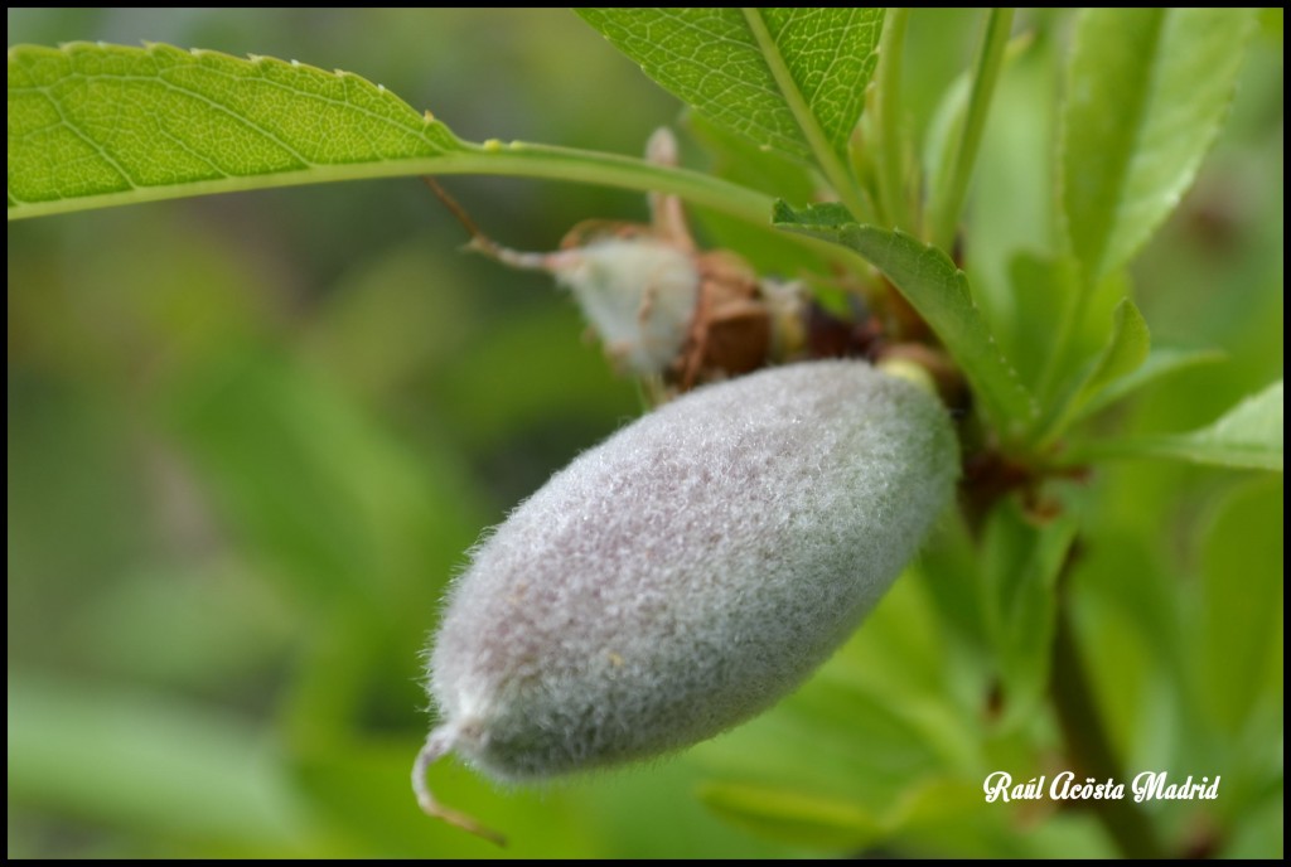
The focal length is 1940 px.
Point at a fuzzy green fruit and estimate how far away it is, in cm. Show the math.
Pixel: (686, 571)
Opposite edges: (415, 775), (937, 403)
Apparent span = sqrt((937 - 415)^2 + (775 - 403)^2) = 641 px
Real span ≈ 2.8 cm
Depth = focal length * real span / apparent span = 1940 * 2.8 / 641 = 8.5 cm
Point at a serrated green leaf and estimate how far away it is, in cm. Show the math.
Pixel: (256, 136)
Opposite edges: (8, 115), (767, 198)
Apparent span = sqrt((767 - 8)^2 + (198 - 115)^2) = 764 px
Real span ≈ 3.5 cm
Depth = focal length * real span / apparent span = 1940 * 3.5 / 764 = 8.9 cm
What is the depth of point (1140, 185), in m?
0.11
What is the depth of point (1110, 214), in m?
0.11
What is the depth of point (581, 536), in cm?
8.3
